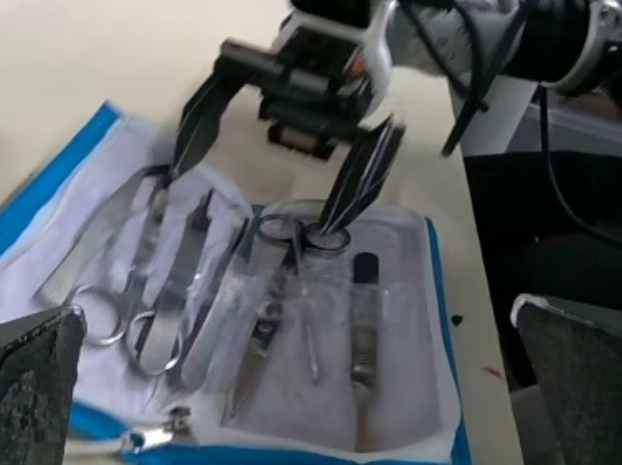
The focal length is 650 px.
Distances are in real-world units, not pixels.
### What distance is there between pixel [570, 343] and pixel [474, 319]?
21.8 centimetres.

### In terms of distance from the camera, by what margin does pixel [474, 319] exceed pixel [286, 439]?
9.7 centimetres.

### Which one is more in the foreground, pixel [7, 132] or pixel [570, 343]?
Pixel [570, 343].

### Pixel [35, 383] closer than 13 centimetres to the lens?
Yes.

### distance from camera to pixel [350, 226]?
31.7 centimetres.

